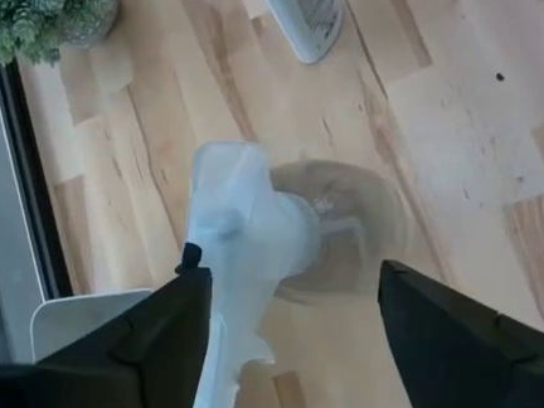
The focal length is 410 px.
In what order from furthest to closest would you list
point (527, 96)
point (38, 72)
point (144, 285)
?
1. point (38, 72)
2. point (144, 285)
3. point (527, 96)

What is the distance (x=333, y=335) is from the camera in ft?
1.16

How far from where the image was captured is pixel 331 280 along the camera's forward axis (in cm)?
35.6

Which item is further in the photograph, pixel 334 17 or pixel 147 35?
pixel 147 35

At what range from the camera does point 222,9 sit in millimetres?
401

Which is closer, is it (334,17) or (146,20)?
(334,17)

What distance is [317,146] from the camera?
367mm

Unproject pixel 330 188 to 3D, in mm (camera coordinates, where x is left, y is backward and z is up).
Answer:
(-51, -362, 14)

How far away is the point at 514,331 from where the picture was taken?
0.224ft

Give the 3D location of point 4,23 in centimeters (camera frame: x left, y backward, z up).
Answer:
(22.9, -34.0, 15.4)

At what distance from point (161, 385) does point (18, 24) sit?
0.38 m

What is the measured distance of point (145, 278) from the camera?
405mm

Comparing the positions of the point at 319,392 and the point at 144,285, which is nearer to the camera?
the point at 319,392

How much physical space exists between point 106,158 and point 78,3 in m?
0.15

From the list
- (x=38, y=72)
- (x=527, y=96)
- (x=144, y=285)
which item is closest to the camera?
(x=527, y=96)

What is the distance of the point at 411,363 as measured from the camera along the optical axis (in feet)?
0.29

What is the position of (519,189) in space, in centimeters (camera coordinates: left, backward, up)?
(-19.4, -32.2, 1.1)

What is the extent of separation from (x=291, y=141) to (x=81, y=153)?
23.3cm

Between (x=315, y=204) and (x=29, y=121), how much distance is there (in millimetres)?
340

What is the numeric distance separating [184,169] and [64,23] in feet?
0.56

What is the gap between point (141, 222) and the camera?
411 mm

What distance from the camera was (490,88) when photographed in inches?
13.07

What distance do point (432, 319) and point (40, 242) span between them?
445mm
